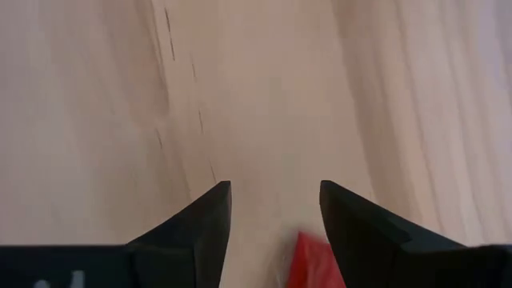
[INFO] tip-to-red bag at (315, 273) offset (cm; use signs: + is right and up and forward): [+3, -7, +2]
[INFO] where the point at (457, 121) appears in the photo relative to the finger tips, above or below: above
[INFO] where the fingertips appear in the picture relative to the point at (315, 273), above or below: above
